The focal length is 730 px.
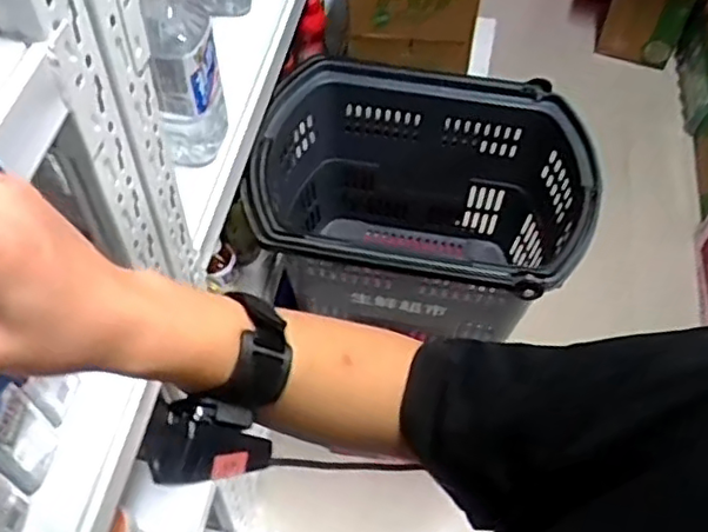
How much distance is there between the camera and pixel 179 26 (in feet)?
2.297

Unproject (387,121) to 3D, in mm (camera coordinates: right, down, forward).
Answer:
(56, -239, 1209)

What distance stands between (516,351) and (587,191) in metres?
0.706

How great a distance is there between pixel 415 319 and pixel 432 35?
1.514ft

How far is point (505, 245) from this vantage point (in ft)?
4.492

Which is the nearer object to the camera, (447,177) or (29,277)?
(29,277)

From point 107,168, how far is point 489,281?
0.546m

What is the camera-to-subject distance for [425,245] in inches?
54.61

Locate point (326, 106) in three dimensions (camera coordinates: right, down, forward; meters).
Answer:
(-0.044, -0.256, 1.173)

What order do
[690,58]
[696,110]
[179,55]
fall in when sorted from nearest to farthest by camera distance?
[179,55] → [696,110] → [690,58]

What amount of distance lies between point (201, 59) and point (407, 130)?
1.830 feet

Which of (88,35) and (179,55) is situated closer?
(88,35)

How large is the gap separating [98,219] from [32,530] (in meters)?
0.274

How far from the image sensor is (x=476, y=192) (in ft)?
4.239

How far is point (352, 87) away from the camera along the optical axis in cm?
115.9

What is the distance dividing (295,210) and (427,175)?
0.807ft

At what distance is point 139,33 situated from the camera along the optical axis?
1.694 feet

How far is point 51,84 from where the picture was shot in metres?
0.426

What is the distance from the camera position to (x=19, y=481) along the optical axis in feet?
1.947

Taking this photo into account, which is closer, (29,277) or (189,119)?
(29,277)

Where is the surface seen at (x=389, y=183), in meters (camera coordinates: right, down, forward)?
(0.064, -0.149, 1.307)

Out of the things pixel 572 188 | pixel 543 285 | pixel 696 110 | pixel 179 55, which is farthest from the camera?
pixel 696 110

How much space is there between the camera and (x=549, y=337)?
2.663 m
